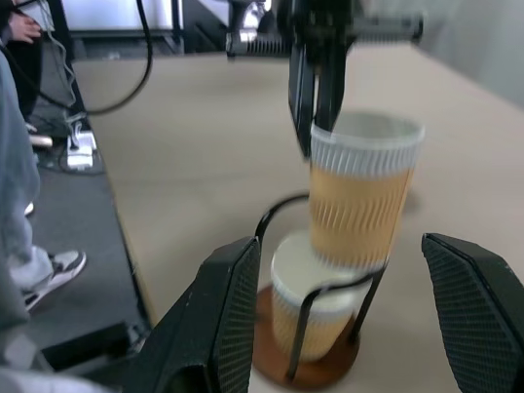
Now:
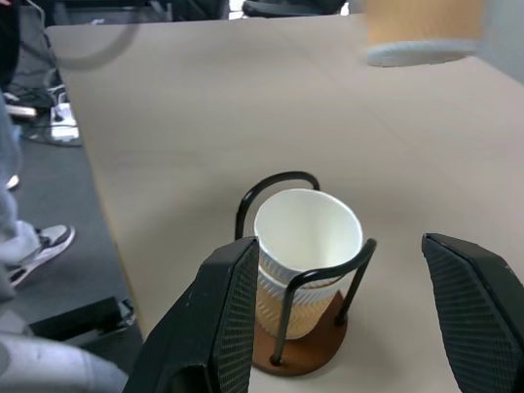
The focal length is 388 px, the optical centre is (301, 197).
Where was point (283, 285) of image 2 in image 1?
[299, 304]
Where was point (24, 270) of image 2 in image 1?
[37, 295]
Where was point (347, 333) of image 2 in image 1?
[359, 351]
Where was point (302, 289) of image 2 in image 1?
[316, 307]
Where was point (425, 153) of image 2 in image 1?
[431, 179]
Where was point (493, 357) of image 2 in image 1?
on the gripper
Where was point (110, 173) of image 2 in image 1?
[131, 198]
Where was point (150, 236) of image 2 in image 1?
[170, 258]
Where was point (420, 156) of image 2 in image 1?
[426, 182]
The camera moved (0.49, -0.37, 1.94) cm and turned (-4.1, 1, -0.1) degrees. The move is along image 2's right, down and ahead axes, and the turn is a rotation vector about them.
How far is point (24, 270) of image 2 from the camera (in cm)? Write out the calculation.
Same point in image 1: (37, 295)
Lens distortion: small
Without the rotation = (37, 295) rotated by (4.1, -1, 0.1) degrees = (31, 266)
Parallax in x = 31 - 24 = 7 px, too small to triangulate
Depth by eye ~ 112.3 cm
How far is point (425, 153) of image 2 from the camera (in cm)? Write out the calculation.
Same point in image 1: (431, 179)
Lens distortion: small
Without the rotation = (431, 179) rotated by (4.1, -1, 0.1) degrees = (424, 151)
Parallax in y = 151 - 153 = -2 px, too small to triangulate
Depth by eye ~ 50.8 cm
